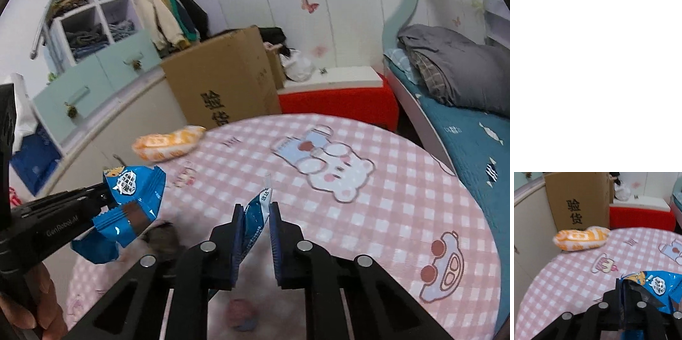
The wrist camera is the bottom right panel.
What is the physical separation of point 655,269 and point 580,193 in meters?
0.739

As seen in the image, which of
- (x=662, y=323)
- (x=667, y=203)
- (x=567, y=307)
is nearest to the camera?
(x=662, y=323)

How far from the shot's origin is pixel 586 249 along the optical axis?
0.888 feet

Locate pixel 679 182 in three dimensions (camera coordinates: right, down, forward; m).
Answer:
(0.966, -0.934, 0.968)

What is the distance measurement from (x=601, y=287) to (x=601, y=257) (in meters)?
0.074

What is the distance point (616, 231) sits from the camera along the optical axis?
0.318 meters

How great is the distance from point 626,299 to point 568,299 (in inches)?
6.02

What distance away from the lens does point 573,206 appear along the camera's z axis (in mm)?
830

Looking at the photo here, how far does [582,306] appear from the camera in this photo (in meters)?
0.194

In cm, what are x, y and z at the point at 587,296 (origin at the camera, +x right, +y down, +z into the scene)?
(-2.0, 7.4, 20.6)

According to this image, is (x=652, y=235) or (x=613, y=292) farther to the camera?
(x=652, y=235)

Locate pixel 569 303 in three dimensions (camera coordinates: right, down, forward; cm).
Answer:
(-5.7, 8.7, 19.9)

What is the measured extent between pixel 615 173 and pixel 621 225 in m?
0.605

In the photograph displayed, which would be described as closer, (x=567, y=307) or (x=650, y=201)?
(x=567, y=307)

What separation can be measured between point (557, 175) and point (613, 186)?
0.626 m

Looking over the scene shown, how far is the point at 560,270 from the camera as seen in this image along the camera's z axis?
9.82 inches

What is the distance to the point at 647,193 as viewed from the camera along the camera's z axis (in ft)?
4.099

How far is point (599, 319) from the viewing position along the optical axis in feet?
0.227

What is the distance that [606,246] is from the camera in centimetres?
28.3

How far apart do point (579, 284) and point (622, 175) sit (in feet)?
4.626

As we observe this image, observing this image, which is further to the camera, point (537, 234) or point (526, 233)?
point (537, 234)

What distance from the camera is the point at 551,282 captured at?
23.2 centimetres

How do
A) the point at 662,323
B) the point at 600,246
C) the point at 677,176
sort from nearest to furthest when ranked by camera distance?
the point at 662,323, the point at 600,246, the point at 677,176
